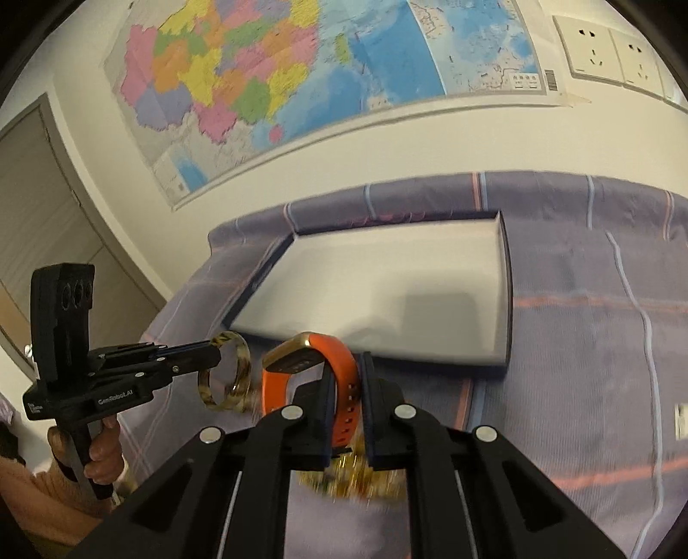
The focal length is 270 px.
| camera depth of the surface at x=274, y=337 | 25 centimetres |
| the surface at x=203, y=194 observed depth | 56 centimetres |
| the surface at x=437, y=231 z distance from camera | 29 centimetres |
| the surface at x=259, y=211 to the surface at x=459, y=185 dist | 40 centimetres |
